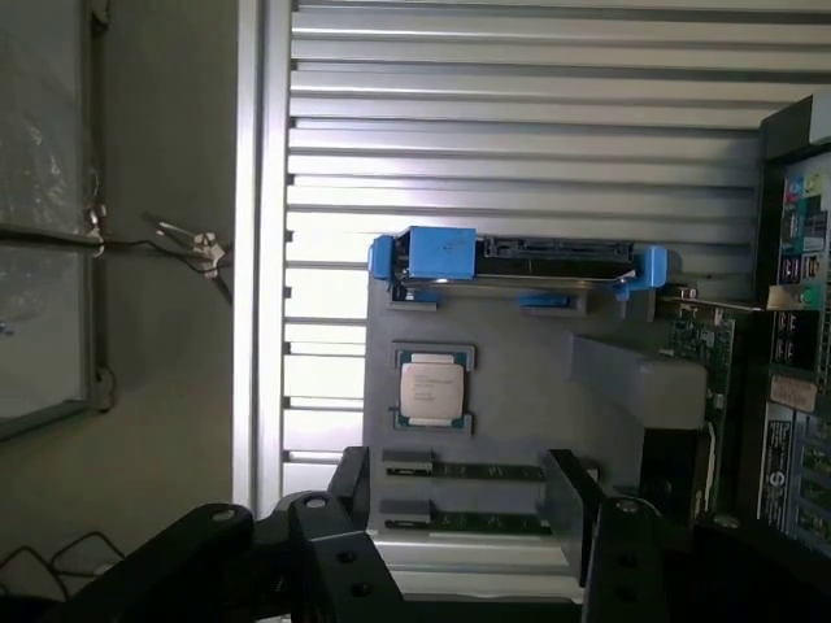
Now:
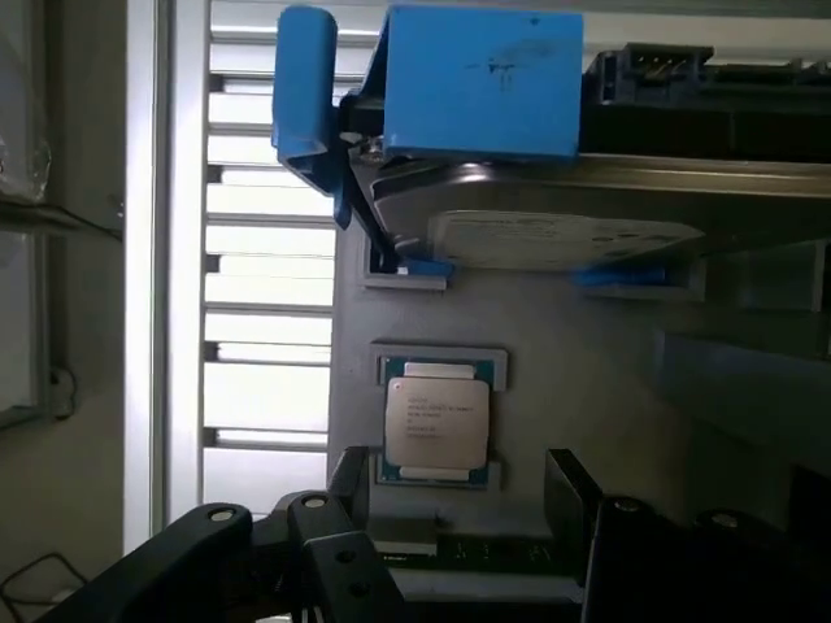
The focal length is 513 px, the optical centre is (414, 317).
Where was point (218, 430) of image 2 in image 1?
[292, 398]
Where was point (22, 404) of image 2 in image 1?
[73, 398]
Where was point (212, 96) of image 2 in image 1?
[289, 187]
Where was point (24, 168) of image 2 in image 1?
[75, 192]
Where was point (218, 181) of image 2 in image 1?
[291, 240]
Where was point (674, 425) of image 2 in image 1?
[580, 392]
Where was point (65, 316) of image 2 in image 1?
[106, 320]
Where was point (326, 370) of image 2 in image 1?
[362, 359]
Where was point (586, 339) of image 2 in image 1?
[524, 339]
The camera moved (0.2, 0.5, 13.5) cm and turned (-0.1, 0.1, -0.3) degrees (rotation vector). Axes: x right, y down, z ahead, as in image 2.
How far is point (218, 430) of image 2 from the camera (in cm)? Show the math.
Match in image 1: (292, 398)
Lens distortion: small
With the camera's turn undone = (292, 398) rotated by (0.1, -0.1, 0.3) degrees = (291, 396)
Parallax in x = 291 − 218 = 73 px
Pixels from centre = 291 − 414 = -123 px
Depth = (focal length × move right − pixels from centre × move ahead) / parallax = (513 × 0.2 − (-123) × 13.5) / 73 = (102.6 − (-1660.5)) / 73 = 1763.1 / 73 = 24.2 cm
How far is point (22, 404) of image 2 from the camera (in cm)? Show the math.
Match in image 1: (73, 398)
Lens distortion: small
With the camera's turn undone = (73, 398) rotated by (0.1, -0.1, 0.3) degrees = (71, 395)
Parallax in x = 71 − 22 = 49 px
Pixels from centre = 71 − 414 = -343 px
Depth = (focal length × move right − pixels from centre × move ahead) / parallax = (513 × 0.2 − (-343) × 13.5) / 49 = (102.6 − (-4630.5)) / 49 = 4733.1 / 49 = 96.6 cm
